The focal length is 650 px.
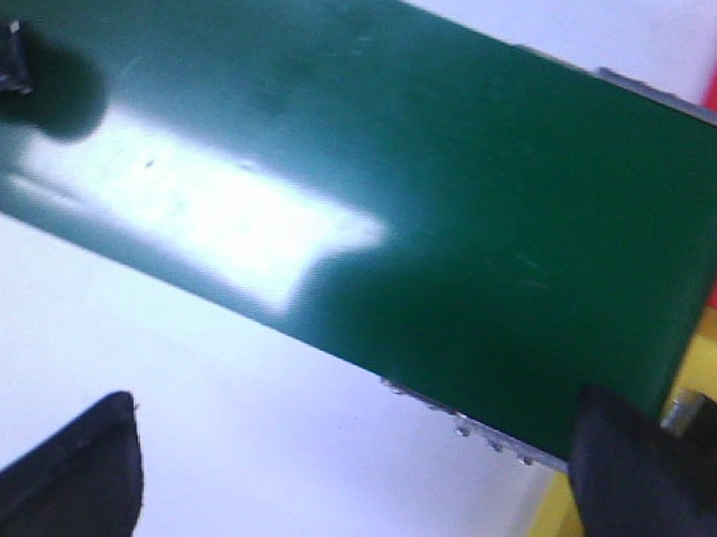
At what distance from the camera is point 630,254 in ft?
0.88

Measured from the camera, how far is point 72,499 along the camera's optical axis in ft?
0.30

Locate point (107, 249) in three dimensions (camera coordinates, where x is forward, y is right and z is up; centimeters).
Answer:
(26.9, -10.3, 0.8)

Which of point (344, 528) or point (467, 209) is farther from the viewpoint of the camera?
point (344, 528)

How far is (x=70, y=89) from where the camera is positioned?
270 mm

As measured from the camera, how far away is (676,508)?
0.09 meters

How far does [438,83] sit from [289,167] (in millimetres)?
70

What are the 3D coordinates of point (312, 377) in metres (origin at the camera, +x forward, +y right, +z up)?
(0.339, -0.024, -0.057)

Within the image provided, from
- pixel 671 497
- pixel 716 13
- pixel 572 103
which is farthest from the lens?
pixel 716 13

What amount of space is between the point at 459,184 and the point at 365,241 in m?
0.04

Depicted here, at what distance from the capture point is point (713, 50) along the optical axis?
1.104 feet

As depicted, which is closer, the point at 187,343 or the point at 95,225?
the point at 95,225

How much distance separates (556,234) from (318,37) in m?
0.13

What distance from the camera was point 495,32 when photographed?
33.8 cm

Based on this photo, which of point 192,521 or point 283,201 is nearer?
point 283,201

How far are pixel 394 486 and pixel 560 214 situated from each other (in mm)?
165

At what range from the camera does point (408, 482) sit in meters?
0.34

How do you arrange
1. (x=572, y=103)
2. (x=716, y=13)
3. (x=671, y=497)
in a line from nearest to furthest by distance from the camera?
1. (x=671, y=497)
2. (x=572, y=103)
3. (x=716, y=13)

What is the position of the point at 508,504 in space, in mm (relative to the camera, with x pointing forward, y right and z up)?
(339, 77, -121)

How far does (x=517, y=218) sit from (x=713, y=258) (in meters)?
0.08

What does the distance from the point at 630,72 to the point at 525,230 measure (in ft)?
0.43

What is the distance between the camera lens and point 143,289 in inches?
13.43

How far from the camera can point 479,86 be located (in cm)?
26.7
